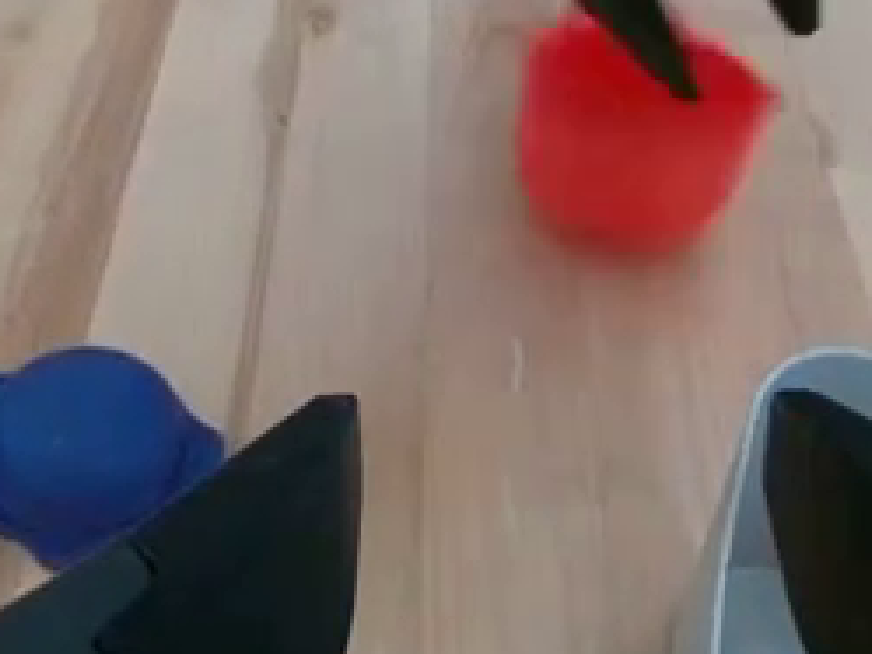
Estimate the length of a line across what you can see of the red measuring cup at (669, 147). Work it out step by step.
Actual size ~ 6.9 cm
Endpoints: (521, 121), (752, 163)
Size in pixels = sqrt((752 - 521)**2 + (163 - 121)**2) = 235 px
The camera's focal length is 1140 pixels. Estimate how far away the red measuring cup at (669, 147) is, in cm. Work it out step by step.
Depth = focal length * actual size / size in pixels = 1140 * 6.9 / 235 = 33.5 cm
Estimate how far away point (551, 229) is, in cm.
35.6
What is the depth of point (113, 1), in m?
0.41
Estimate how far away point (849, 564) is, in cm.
8.8
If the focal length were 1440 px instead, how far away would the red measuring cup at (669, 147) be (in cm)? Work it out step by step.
Depth = focal length * actual size / size in pixels = 1440 * 6.9 / 235 = 42.3 cm
